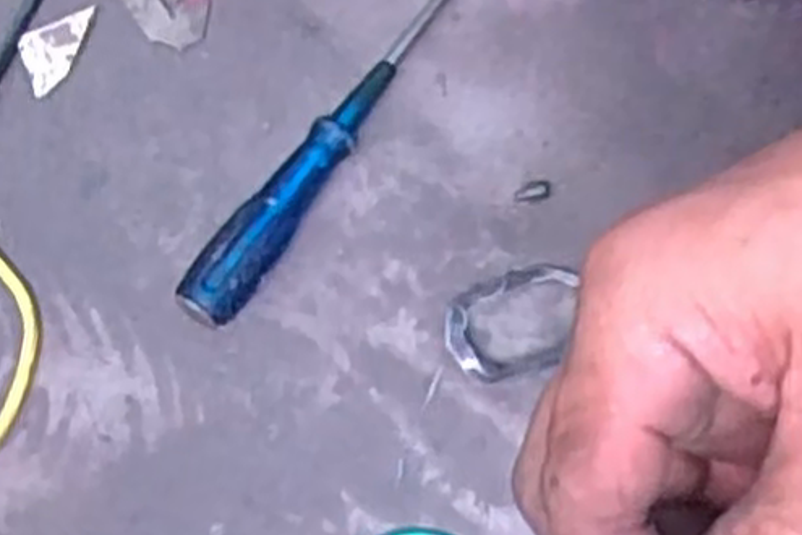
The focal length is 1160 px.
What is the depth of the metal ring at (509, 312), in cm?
48.2
